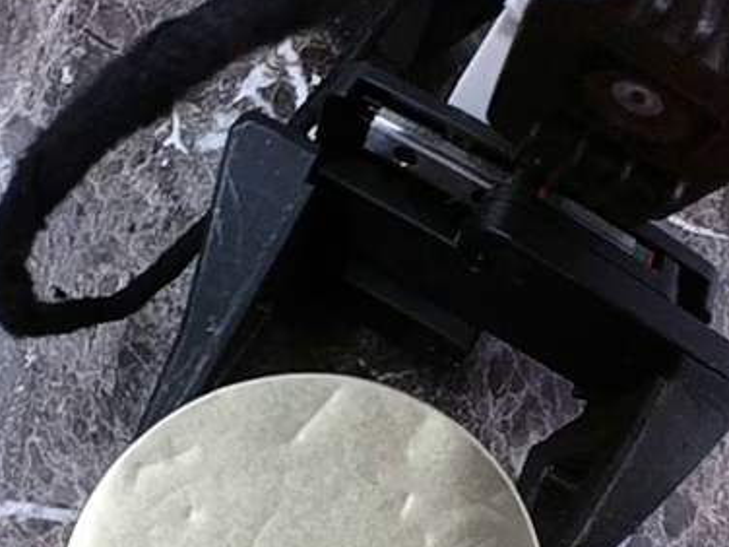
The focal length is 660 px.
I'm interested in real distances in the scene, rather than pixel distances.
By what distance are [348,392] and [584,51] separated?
0.067 meters

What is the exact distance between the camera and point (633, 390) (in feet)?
0.458

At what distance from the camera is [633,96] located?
77 millimetres

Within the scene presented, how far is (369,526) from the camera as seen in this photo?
10.3 centimetres

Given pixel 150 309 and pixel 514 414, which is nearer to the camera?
pixel 150 309

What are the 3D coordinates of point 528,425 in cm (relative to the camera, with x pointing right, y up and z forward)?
(5.3, -4.8, 20.5)

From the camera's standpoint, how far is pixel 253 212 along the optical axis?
0.129 metres

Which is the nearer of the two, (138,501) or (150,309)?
(138,501)

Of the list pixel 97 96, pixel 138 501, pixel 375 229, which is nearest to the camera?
pixel 97 96

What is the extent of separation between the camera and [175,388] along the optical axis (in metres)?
0.122

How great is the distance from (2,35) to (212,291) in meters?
0.158

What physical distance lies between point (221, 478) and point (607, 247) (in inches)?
3.57

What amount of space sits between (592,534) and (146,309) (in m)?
0.133

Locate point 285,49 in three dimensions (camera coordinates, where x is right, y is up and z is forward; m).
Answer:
(-0.027, 0.083, 0.237)

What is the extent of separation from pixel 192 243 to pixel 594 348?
0.114m

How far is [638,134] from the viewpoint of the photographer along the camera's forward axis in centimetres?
8.4

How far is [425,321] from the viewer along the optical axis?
173 millimetres

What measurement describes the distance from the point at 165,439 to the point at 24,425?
0.282 feet

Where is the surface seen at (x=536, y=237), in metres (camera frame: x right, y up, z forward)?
(0.035, 0.007, 0.134)

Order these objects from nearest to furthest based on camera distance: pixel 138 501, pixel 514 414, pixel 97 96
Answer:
pixel 97 96
pixel 138 501
pixel 514 414

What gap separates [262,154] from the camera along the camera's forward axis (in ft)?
0.429

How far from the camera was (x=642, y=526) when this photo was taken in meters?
0.204

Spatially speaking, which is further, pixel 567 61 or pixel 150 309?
pixel 150 309
